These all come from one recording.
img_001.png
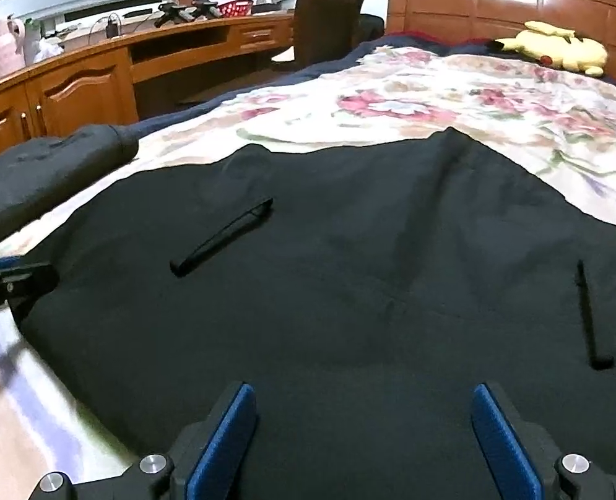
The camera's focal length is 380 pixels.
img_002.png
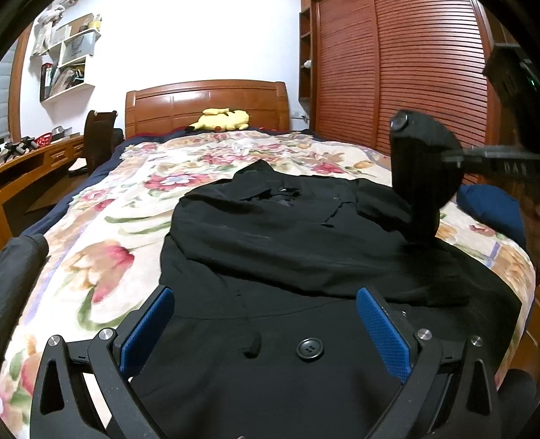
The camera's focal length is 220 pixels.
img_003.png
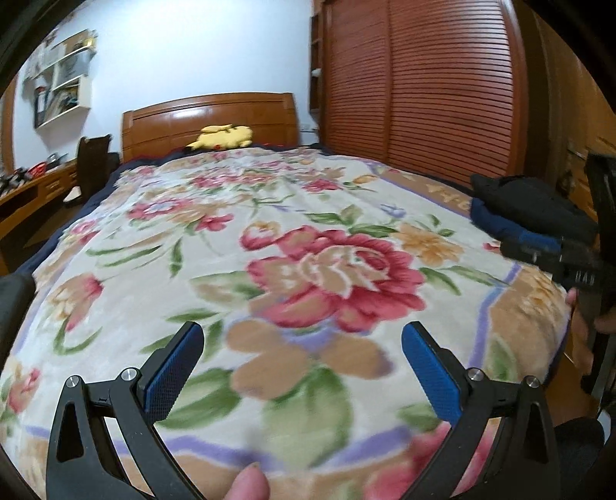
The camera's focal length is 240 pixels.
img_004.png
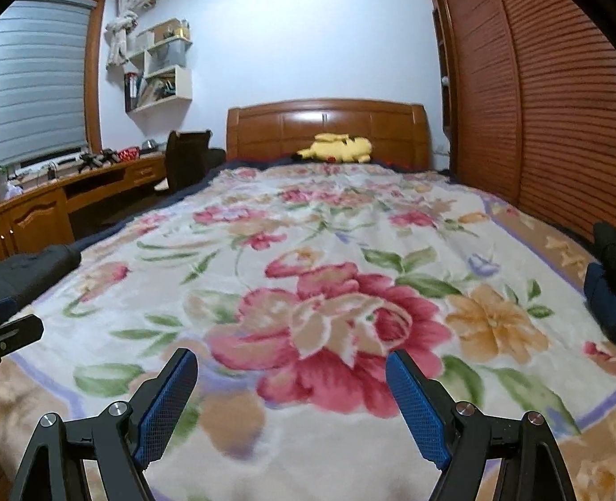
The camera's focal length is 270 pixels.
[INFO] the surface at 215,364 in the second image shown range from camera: 0.16 m.
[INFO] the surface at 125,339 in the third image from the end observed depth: 0.06 m.
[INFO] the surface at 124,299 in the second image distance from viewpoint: 0.22 m.
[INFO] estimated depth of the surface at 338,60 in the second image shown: 1.31 m.
